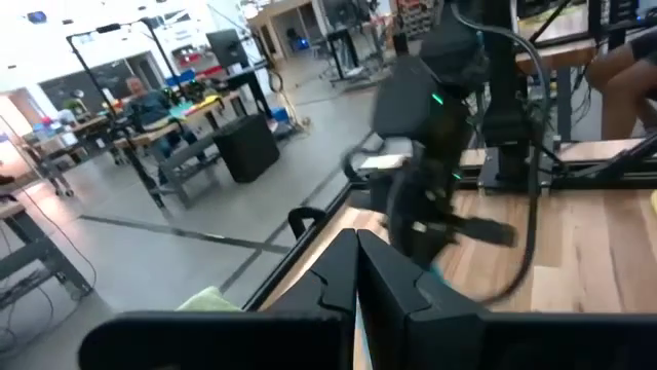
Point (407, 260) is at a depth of 8 cm.
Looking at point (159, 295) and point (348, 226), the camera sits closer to point (348, 226).
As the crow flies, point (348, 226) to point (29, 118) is 571 cm.
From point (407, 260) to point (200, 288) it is 244 cm.
